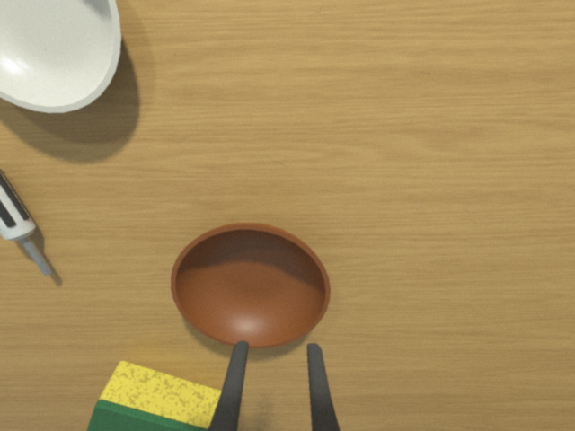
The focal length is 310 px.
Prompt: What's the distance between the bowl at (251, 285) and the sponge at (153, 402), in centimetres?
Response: 13 centimetres

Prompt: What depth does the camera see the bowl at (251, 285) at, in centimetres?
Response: 22 centimetres

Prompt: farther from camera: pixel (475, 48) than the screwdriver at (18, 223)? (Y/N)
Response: N

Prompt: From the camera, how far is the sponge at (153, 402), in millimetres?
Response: 247 millimetres

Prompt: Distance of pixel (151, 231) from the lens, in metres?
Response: 0.21 metres

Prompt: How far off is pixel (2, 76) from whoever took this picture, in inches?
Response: 6 inches

